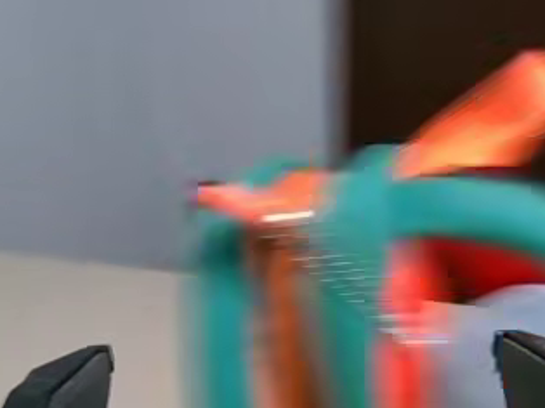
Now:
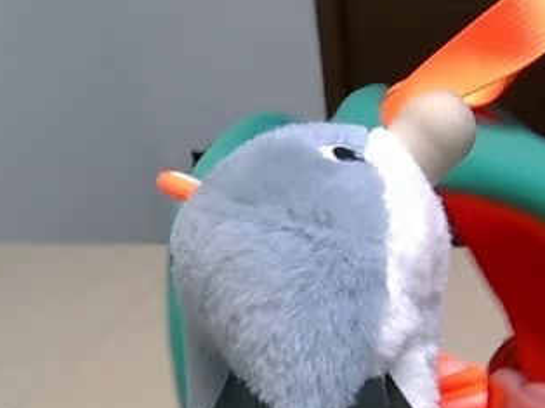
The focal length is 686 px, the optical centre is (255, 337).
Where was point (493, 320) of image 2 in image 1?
hidden
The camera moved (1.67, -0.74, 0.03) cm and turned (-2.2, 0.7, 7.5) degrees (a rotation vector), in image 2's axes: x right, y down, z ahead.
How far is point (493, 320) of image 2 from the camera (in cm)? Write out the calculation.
In image 1: hidden, so can't triangulate
Estimated depth ~ 67.7 cm
